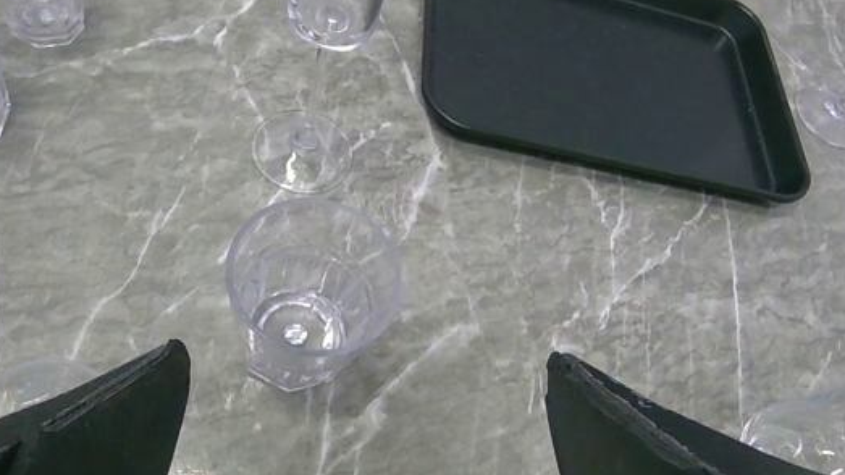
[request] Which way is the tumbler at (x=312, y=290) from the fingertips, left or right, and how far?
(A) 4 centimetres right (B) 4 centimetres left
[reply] (B) 4 centimetres left
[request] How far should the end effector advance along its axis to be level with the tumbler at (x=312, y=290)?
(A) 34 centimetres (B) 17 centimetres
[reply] (B) 17 centimetres
